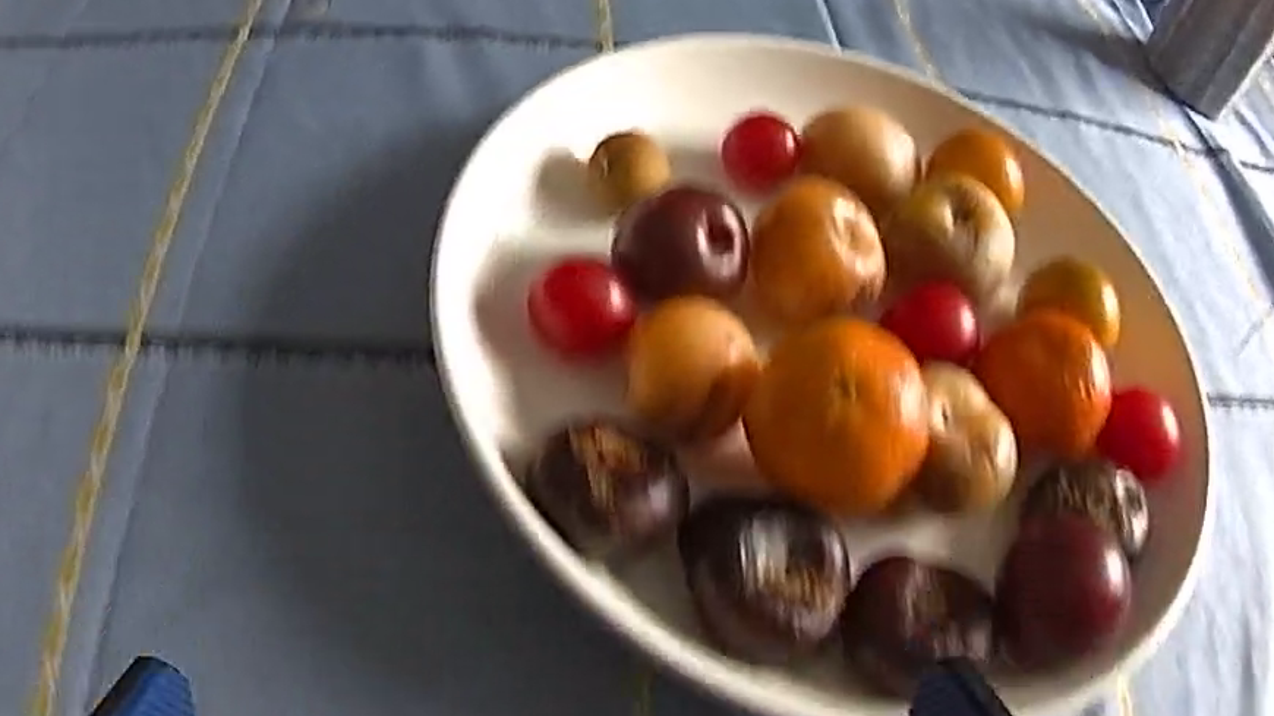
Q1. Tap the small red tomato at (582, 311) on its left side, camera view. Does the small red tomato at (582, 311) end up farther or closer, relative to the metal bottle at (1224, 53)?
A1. Closer.

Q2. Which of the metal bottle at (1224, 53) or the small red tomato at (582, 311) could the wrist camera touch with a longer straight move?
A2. The metal bottle.

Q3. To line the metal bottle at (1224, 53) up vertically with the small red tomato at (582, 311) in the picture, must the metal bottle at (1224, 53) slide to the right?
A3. No.

